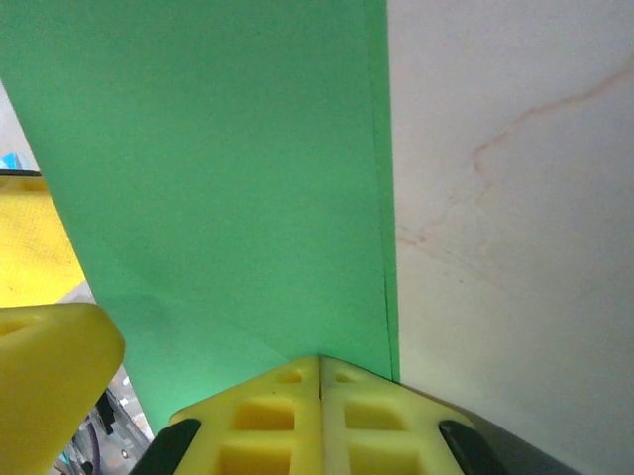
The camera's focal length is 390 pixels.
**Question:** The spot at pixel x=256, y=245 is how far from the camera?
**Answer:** The camera is 3.5 in from the spot at pixel x=256, y=245.

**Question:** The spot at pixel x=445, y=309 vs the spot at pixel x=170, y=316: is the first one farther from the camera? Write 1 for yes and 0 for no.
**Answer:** 0

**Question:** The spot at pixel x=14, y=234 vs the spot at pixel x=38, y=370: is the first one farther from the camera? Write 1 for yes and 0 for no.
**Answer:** 1

